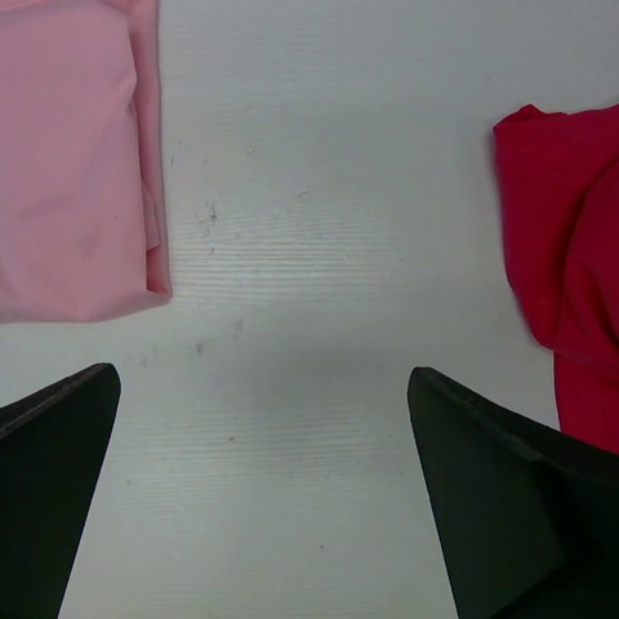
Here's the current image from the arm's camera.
To line up with the gripper, the crimson cloth at (x=600, y=183) should be shifted sideways, as seen in the image, to the left.
The side of the image the crimson cloth at (x=600, y=183) must move toward to reach the pale pink t-shirt at (x=18, y=179) is the left.
